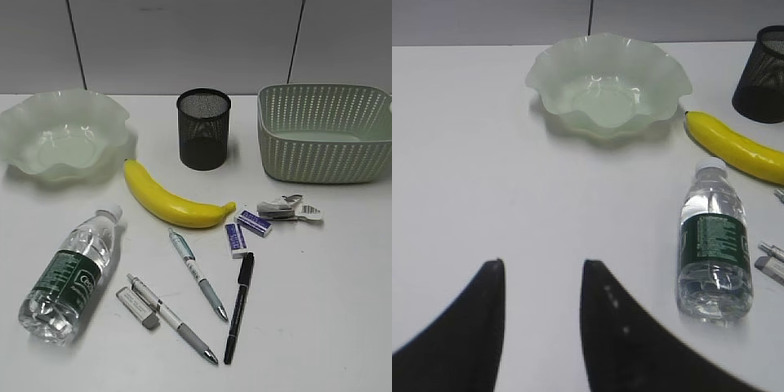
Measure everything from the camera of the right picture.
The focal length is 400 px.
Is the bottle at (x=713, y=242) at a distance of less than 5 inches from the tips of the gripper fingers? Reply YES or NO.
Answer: NO
